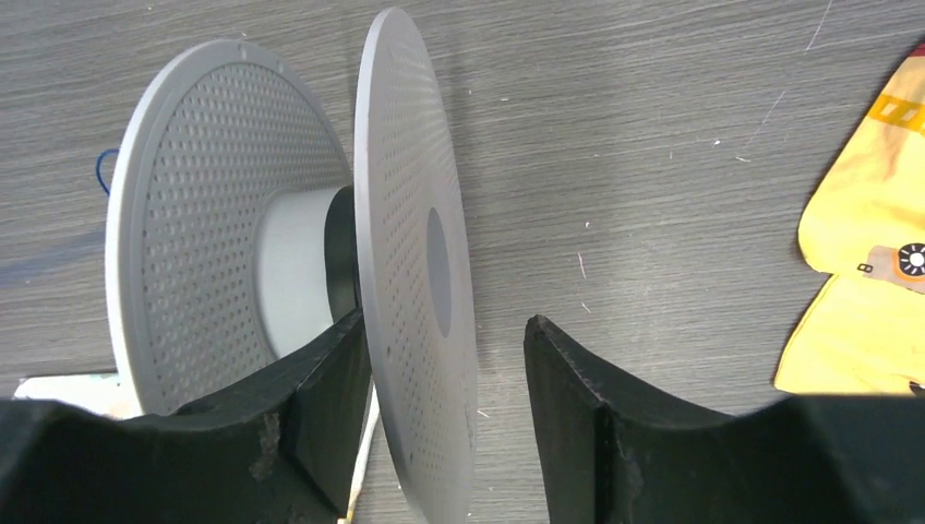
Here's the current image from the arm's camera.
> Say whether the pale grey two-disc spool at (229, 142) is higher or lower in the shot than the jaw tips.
The pale grey two-disc spool at (229, 142) is higher in the shot.
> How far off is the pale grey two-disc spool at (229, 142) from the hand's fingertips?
Around 93 mm, I'd say.
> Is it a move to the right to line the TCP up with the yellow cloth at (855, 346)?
yes
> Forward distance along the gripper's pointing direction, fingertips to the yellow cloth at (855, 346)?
About 54 mm along the axis.
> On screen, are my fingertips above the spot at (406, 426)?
Yes.
